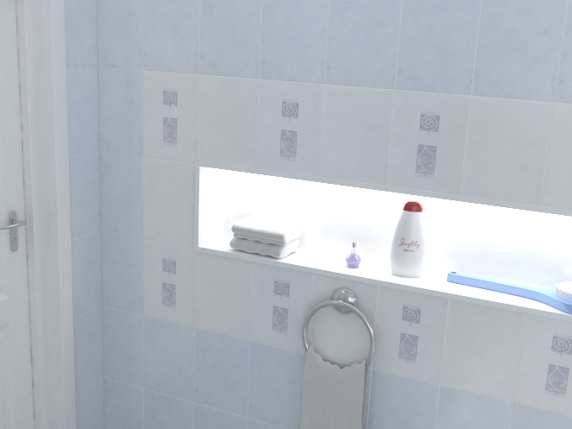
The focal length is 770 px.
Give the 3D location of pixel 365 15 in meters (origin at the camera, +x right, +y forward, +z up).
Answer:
(0.26, 2.54, 0.65)

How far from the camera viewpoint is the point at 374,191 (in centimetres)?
284

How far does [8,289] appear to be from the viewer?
293 centimetres

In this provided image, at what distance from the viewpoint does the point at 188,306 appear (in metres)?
3.07

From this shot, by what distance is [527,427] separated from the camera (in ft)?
8.33

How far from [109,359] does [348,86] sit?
1.61 meters

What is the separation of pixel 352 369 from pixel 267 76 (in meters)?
1.09

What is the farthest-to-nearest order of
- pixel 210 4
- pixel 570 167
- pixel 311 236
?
pixel 311 236 → pixel 210 4 → pixel 570 167

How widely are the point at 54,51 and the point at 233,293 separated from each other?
111 centimetres

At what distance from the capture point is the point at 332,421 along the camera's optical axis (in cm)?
280

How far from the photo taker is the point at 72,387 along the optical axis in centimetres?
314

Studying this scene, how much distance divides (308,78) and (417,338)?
0.98 meters

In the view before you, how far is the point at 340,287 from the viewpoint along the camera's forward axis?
2756mm

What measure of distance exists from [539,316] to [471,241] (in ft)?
1.25

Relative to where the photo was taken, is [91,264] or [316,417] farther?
[91,264]

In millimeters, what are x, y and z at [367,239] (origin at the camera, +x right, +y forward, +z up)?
(306, 2884, -95)

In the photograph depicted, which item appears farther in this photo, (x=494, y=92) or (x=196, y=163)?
(x=196, y=163)

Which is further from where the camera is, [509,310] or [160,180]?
[160,180]

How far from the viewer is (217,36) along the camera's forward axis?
2792mm

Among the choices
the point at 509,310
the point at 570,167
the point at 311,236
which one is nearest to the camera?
the point at 570,167

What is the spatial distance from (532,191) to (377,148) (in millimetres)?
529

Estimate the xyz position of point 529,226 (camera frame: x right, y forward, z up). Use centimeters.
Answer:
(83, 261, -4)

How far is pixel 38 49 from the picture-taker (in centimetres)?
282
